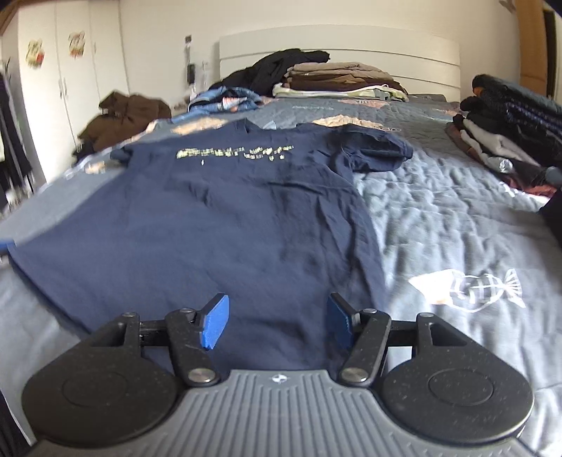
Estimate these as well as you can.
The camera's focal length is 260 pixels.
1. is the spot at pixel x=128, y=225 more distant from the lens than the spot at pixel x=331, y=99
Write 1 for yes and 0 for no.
0
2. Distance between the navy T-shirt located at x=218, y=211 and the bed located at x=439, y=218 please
29.6 centimetres
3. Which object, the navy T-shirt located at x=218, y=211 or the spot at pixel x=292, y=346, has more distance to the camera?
the navy T-shirt located at x=218, y=211
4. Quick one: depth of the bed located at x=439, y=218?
29.7 centimetres
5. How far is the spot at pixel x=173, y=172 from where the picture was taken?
46.8 centimetres
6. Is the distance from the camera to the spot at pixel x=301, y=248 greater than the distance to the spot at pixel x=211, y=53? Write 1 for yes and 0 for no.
0
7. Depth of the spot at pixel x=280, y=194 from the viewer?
36.2 centimetres
